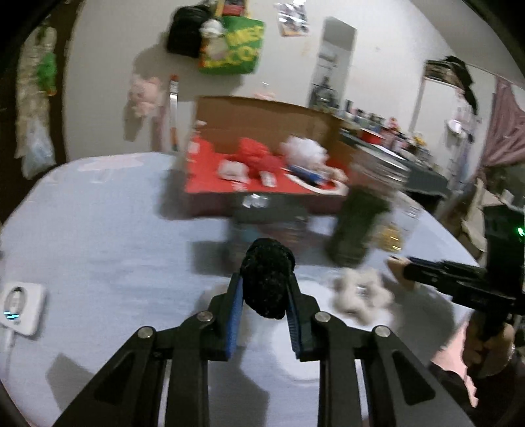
**Does the black fuzzy ball surpass 0.013 m in width? Format: JSON**
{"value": true}

**Tell me which of the cardboard box and the black fuzzy ball sits nearer to the lens. Format: JSON**
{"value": "black fuzzy ball"}

**Distance of the black fuzzy ball at pixel column 268, row 263 relative to the cardboard box at pixel column 230, row 119? Answer in meters. Format: JSON**
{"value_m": 0.398}

